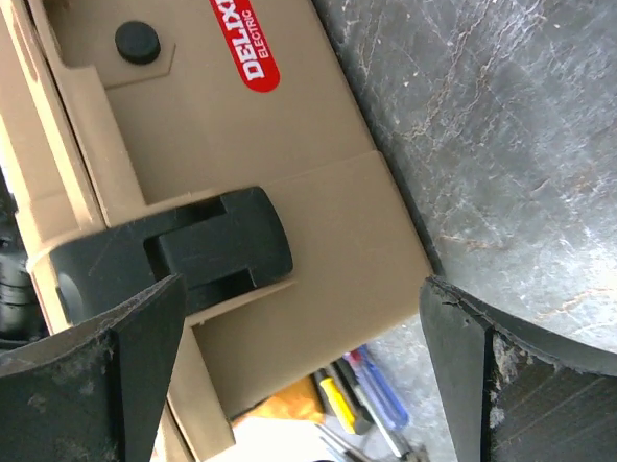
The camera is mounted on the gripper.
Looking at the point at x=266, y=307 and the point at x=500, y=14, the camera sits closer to the point at x=500, y=14.
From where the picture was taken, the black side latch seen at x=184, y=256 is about 191 mm away.
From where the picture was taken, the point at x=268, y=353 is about 211 mm away.
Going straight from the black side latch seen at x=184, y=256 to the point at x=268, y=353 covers 67 mm.
